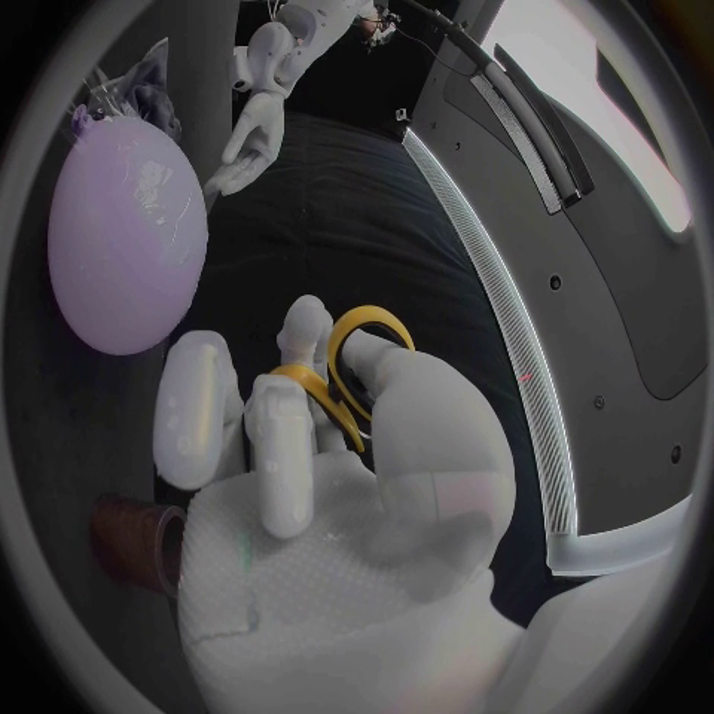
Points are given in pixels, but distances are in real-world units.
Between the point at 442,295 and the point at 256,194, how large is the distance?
1.195 meters

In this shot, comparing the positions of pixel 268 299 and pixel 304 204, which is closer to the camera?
pixel 268 299

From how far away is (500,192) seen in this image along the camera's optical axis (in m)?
1.067

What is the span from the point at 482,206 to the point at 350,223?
1.131 metres

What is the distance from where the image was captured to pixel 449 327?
3.413 feet

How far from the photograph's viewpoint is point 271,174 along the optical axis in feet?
3.427

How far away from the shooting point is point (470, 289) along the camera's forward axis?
4.156 ft

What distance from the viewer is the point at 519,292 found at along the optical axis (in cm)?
104.1

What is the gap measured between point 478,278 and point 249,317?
5.176 feet

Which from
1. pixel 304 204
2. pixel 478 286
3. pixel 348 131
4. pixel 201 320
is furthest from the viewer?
pixel 348 131

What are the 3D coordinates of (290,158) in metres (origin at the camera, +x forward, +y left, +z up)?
(1.187, 0.453, 1.184)

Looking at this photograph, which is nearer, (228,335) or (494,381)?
(228,335)

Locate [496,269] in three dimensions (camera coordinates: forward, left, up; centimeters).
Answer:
(119.7, -105.9, 50.4)

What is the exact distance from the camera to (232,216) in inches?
32.57

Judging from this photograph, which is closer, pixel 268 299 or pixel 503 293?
pixel 268 299

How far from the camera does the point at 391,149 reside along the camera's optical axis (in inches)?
75.43

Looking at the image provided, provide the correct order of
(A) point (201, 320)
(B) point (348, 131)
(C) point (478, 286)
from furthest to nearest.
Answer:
(B) point (348, 131) → (C) point (478, 286) → (A) point (201, 320)

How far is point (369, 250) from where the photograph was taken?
103.0 cm

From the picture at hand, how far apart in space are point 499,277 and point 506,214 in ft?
1.273

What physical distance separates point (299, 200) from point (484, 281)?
4.479ft

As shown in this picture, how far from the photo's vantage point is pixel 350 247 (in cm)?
98.6

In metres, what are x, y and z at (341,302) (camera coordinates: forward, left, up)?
(0.841, 0.043, 0.181)

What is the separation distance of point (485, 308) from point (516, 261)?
361 mm
